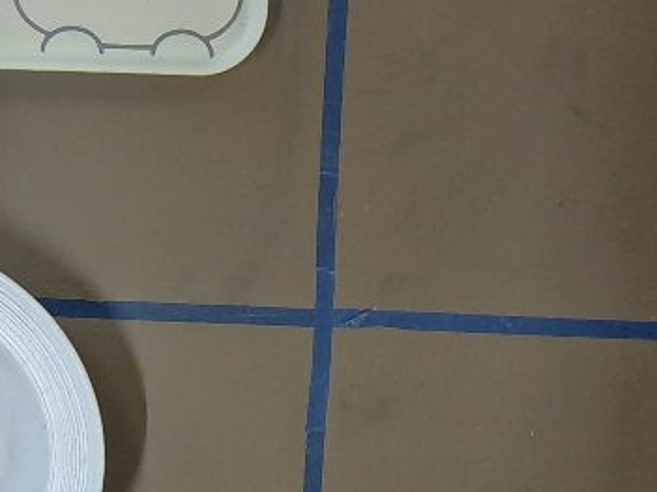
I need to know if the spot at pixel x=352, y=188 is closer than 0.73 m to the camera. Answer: Yes
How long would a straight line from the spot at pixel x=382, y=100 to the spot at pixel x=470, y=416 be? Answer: 0.178 m
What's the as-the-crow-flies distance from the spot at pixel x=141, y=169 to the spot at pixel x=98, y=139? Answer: 0.027 m
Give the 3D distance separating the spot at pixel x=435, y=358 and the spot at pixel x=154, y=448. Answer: 0.161 m
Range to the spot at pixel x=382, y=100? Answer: 0.459 m
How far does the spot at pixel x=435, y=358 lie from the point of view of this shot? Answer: 0.472 m
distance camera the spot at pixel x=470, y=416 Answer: 0.476 m
